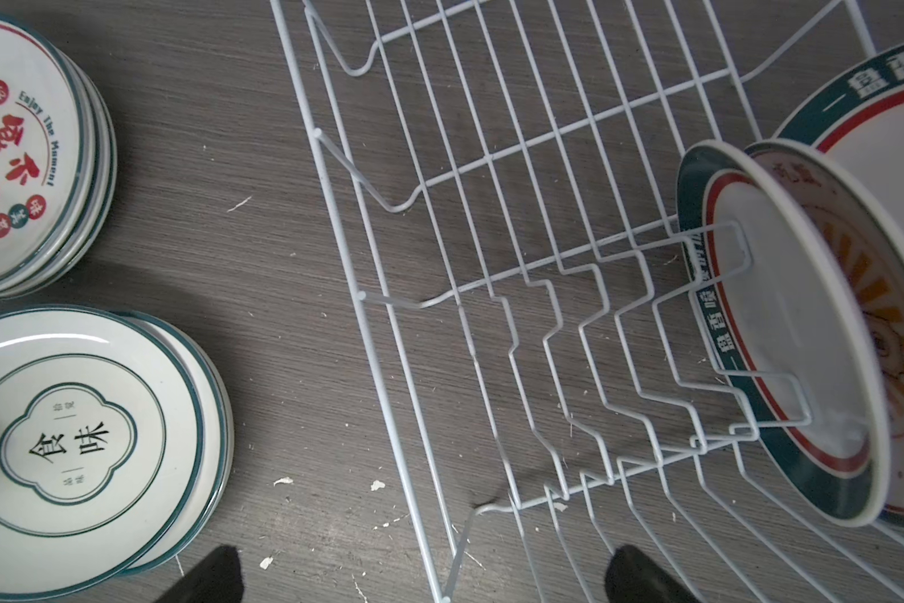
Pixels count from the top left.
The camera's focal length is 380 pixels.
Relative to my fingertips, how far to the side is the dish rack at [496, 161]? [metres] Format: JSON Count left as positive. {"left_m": -0.048}
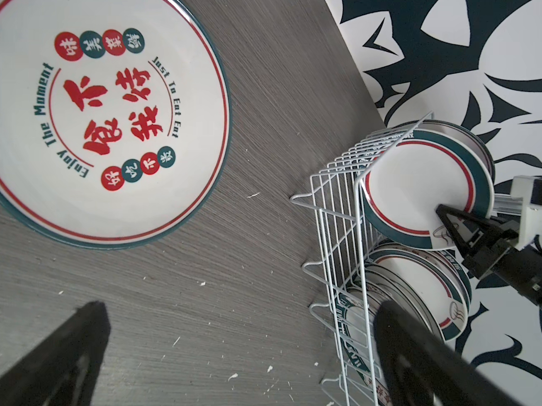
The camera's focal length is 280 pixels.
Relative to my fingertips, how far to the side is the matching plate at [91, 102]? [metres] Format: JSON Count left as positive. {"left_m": 0.106}
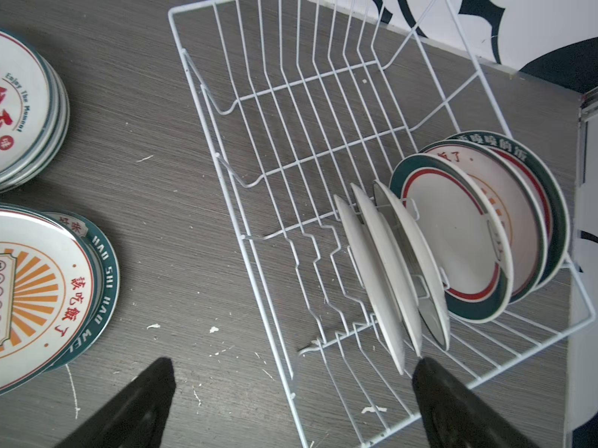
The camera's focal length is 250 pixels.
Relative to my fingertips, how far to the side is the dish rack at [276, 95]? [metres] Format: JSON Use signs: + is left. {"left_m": 0.040}
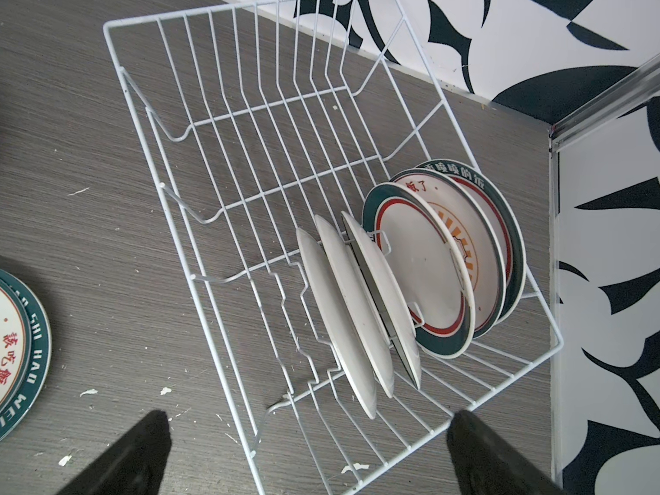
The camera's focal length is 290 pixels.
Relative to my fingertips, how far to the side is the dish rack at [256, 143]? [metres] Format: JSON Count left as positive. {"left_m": 0.084}
